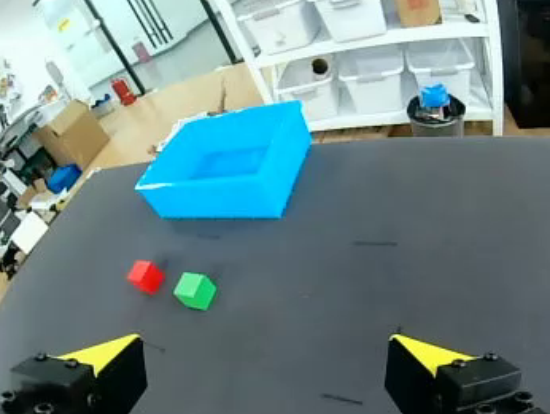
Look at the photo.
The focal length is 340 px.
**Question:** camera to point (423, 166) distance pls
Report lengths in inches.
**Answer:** Looks like 15.1 inches.

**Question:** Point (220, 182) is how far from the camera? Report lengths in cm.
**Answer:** Roughly 39.8 centimetres from the viewpoint.

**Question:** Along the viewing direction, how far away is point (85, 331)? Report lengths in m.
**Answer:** That's 0.401 metres.

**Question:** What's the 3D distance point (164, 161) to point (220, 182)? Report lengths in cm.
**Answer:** That's roughly 17.5 centimetres.

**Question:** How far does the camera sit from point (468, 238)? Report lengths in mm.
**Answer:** That's 291 millimetres.

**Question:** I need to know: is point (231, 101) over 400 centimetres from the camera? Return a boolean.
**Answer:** False

